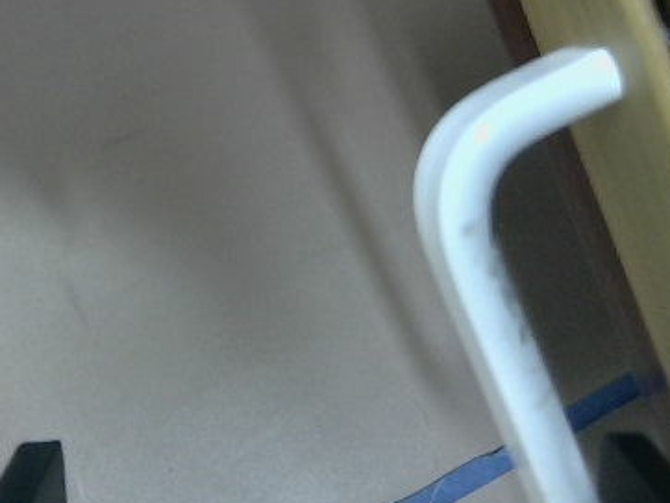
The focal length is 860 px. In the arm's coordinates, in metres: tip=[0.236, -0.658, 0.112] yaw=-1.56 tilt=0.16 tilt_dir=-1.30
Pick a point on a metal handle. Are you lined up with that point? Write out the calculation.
Metal handle: at (493, 257)
Going straight down, the gripper lands at: (242, 302)
Offset right in the picture ≈ 0.016 m
Offset up in the picture ≈ 0.044 m
Picture right, in the arm's axes = (cos(yaw), sin(yaw)) = (cos(-1.56), sin(-1.56)) = (0.011, -1.000)
Picture up, in the arm's axes = (-sin(yaw), cos(yaw)) = (1.000, 0.011)
Move = offset right * picture right + offset up * picture up = 0.016 * (0.011, -1.000) + 0.044 * (1.000, 0.011) = (0.044, -0.016) m
Goal = tip + move = (0.236, -0.658) + (0.044, -0.016) = (0.280, -0.674) m
Length of the move = sqrt(0.044^2 + (-0.016)^2) = 0.047 m
Lined up (within 0.02 m)? 0.047 >= 0.02, so no
